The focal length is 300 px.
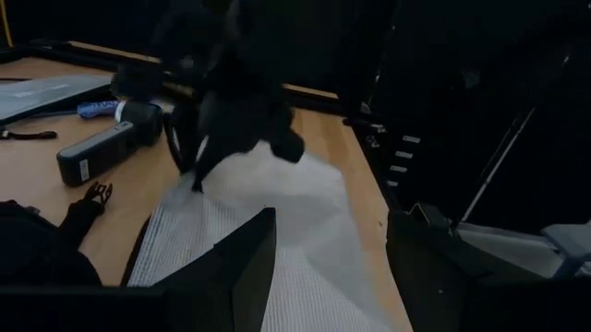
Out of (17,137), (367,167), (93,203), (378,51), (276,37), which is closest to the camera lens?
(276,37)

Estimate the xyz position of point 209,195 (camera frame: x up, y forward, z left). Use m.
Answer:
(-0.031, 0.350, 0.104)

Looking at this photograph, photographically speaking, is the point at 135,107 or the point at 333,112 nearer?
the point at 135,107

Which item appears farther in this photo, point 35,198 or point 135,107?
point 135,107

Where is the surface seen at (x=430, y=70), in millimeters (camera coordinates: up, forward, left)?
(229, 692, -310)

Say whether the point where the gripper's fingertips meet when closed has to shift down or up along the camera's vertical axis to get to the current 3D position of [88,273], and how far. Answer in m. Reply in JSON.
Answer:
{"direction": "down", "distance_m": 0.057}

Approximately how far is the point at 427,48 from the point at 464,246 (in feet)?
2.34

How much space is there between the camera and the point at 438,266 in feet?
0.23

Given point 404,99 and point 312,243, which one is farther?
point 404,99

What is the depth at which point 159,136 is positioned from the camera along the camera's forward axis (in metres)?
0.47

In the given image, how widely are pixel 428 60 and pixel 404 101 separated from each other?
4.20 inches

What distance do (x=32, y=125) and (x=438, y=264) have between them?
1.817 ft

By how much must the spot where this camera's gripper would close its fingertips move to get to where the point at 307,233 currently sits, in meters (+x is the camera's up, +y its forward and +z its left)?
(-0.058, 0.243, -0.002)

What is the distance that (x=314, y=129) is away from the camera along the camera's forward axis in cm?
64.0

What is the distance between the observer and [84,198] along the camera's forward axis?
0.32 meters

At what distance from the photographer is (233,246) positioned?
0.244 ft

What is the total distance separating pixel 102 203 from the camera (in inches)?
12.79

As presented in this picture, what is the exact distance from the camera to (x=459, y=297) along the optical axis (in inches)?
2.42

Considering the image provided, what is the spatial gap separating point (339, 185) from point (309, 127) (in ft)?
0.76

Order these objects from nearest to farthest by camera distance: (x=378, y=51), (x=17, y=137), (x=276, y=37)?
(x=276, y=37) < (x=17, y=137) < (x=378, y=51)

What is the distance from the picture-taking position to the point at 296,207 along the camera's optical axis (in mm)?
385

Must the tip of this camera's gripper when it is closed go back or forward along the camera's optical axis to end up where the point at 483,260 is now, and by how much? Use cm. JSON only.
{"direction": "back", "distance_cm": 4.5}

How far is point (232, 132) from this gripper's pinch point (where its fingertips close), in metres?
0.16

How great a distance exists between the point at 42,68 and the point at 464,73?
91.4 cm

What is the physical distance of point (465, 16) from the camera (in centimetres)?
63.4

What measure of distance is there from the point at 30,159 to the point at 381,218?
0.46 metres

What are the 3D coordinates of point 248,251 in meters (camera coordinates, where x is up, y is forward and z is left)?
(-0.020, 0.071, 0.012)
